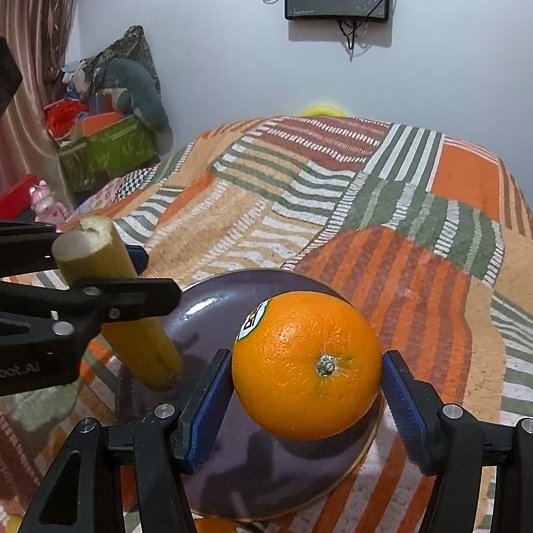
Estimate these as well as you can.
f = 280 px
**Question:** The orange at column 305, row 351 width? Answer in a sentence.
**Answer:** It's about 0.057 m across.

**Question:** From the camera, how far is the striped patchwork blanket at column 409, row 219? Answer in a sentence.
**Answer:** I'd say 0.295 m.

